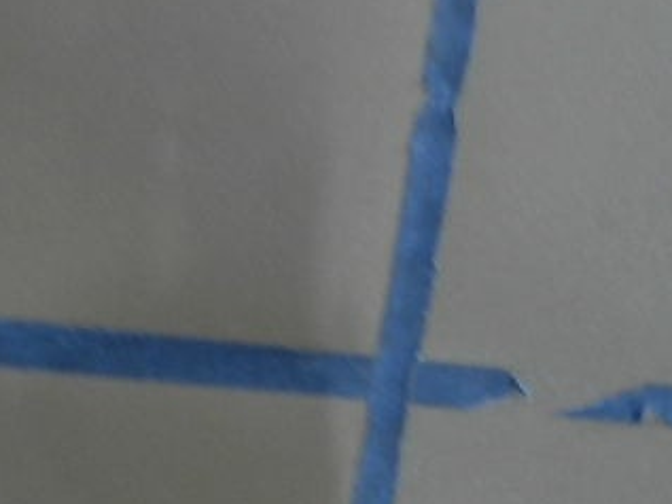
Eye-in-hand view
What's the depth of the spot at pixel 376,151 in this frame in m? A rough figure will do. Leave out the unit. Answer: 0.21
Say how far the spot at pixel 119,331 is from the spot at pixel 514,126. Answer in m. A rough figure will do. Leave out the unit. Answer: 0.09
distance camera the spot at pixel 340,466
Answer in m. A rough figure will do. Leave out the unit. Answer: 0.21
